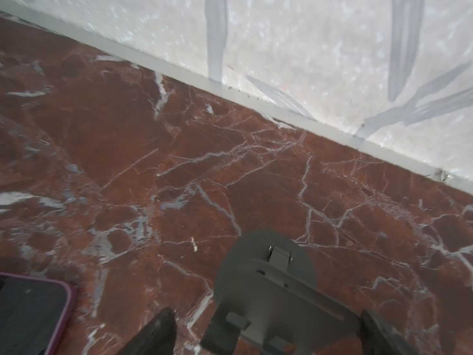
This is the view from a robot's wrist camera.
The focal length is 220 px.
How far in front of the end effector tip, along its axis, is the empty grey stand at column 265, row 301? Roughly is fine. about 0.01 meters
